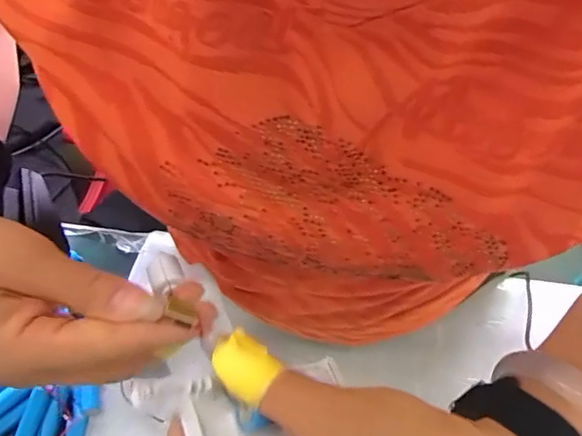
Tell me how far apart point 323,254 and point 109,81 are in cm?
11.8

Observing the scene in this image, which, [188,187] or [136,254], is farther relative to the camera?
[136,254]

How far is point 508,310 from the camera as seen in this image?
1.451 feet

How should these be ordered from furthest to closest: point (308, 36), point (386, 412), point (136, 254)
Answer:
point (136, 254)
point (386, 412)
point (308, 36)

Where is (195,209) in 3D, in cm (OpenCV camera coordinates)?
(-4.3, -0.4, 23.7)

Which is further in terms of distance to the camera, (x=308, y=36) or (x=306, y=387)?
(x=306, y=387)

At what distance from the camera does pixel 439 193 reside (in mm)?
205

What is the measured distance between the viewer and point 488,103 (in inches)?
6.94

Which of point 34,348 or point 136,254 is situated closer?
point 34,348

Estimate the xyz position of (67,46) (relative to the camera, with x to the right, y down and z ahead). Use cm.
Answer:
(-8.6, -6.7, 20.3)

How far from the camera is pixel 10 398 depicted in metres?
0.421

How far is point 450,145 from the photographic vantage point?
19.2 centimetres

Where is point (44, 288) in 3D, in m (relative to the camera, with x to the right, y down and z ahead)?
(-0.111, 0.032, 0.241)

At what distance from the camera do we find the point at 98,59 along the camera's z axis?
0.206 metres

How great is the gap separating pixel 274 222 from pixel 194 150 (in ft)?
0.158

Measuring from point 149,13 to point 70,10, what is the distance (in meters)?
0.030

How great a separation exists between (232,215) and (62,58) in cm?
9.3

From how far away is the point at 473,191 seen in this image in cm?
19.7

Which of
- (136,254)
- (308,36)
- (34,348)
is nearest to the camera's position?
(308,36)

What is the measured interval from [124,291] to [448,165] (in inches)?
6.03

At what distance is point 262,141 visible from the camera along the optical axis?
212 mm

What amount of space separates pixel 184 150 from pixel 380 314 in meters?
0.192

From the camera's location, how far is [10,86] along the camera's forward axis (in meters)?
0.326
